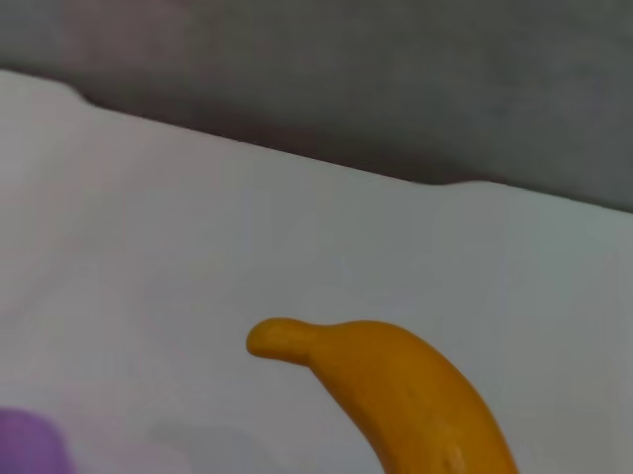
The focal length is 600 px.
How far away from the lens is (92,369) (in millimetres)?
369

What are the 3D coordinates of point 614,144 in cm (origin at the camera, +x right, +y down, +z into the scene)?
(20.1, -6.5, 41.6)

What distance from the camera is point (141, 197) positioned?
47.1 cm

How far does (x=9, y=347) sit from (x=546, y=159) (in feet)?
1.267

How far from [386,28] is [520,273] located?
0.638 ft

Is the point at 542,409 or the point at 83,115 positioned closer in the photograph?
the point at 542,409

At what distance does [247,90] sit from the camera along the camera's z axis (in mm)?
503

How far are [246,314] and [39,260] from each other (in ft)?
0.504

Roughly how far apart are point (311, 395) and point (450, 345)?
9.9 centimetres

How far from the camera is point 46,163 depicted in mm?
497

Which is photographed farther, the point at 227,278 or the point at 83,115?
the point at 83,115

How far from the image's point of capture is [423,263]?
16.88 inches

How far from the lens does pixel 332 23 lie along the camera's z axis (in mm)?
422

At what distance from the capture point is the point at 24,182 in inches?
18.85

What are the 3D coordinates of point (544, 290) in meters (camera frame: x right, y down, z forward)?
(0.153, 0.036, 0.418)

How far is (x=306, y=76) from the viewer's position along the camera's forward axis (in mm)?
466

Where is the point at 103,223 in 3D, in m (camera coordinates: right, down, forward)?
(-0.164, -0.011, 0.448)

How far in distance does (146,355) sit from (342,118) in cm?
23.5

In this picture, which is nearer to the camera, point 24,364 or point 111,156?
point 24,364

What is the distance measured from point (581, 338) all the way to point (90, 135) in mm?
424

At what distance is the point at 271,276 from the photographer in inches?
16.39
